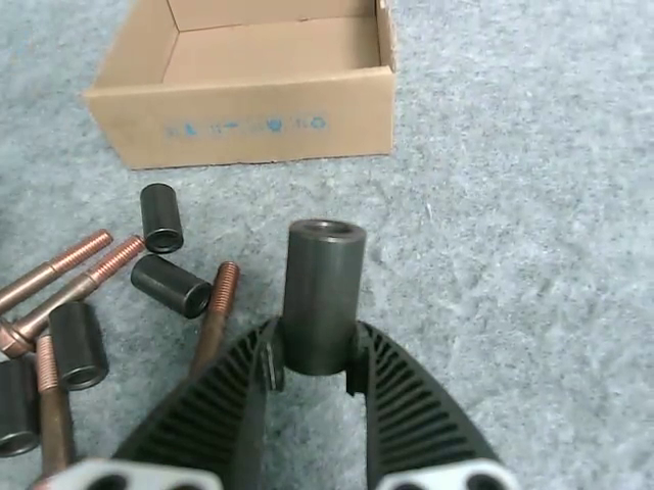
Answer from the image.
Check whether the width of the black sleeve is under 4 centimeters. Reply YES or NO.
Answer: YES
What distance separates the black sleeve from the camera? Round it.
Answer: 11 centimeters
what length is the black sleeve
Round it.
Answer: 4 centimeters
